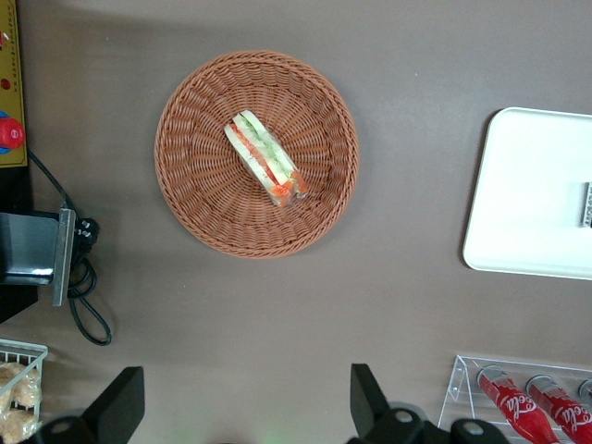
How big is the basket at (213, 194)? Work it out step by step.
Physical size ≈ 29.1 cm
Edges: (256, 51), (256, 257)
Size in pixels = 257 - 51 = 206 px
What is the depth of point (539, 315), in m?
0.634
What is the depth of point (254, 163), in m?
0.469
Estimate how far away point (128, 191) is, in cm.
57.5
